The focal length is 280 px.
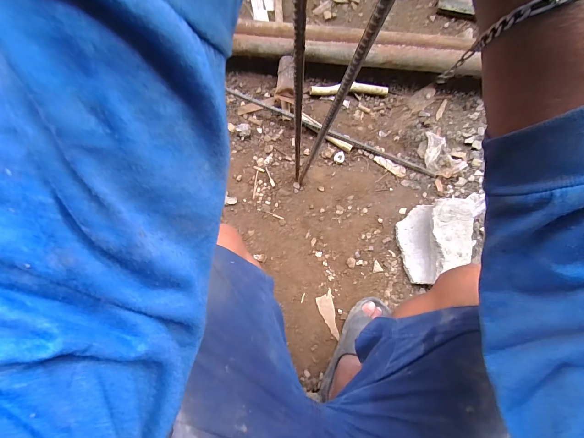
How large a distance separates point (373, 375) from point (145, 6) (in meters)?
0.404

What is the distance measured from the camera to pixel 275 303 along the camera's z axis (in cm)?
45.6

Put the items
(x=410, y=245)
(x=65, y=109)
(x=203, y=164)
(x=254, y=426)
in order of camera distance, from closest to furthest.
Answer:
(x=65, y=109)
(x=203, y=164)
(x=254, y=426)
(x=410, y=245)

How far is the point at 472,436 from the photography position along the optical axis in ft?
0.919

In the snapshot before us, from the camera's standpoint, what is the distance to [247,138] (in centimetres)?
76.8

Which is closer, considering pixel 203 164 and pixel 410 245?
pixel 203 164

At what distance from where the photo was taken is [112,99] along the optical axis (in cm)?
8.5

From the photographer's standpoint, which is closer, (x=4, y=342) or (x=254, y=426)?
(x=4, y=342)

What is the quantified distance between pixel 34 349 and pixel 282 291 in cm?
62.7

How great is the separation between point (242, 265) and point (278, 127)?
46.2cm

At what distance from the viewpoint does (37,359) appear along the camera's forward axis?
0.315ft

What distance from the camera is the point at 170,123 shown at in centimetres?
10.1

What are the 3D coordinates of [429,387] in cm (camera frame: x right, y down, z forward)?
(14.7, 18.1, 30.3)

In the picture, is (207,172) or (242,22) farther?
(242,22)

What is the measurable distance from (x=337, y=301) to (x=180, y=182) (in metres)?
0.654

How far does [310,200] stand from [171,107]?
65.0cm

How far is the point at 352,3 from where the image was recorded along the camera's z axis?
0.873m

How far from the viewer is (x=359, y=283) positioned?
71.4 cm

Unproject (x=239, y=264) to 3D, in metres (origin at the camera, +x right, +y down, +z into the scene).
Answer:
(-0.083, 0.073, 0.450)

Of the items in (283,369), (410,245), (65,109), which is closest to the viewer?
(65,109)

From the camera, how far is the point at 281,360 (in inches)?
15.81

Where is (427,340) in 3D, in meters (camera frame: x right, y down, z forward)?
(0.149, 0.133, 0.310)
